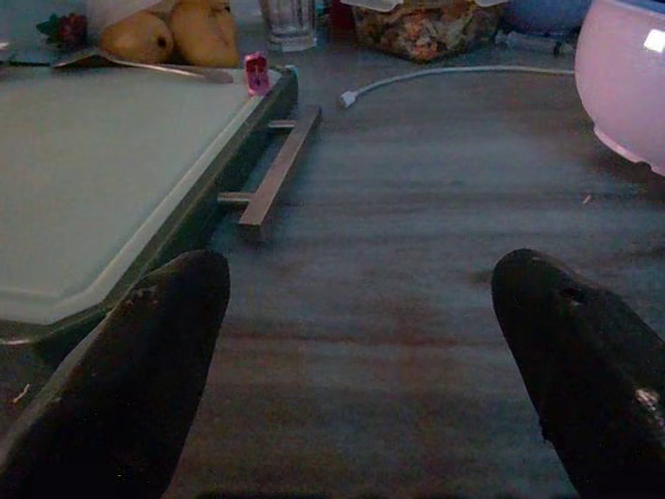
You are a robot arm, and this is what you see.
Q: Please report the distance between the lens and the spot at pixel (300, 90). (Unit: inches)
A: 14
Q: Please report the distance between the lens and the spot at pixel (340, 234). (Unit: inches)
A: 8
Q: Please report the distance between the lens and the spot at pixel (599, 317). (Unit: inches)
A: 3
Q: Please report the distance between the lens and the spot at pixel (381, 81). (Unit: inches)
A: 14
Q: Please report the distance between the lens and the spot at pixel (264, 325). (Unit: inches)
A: 6
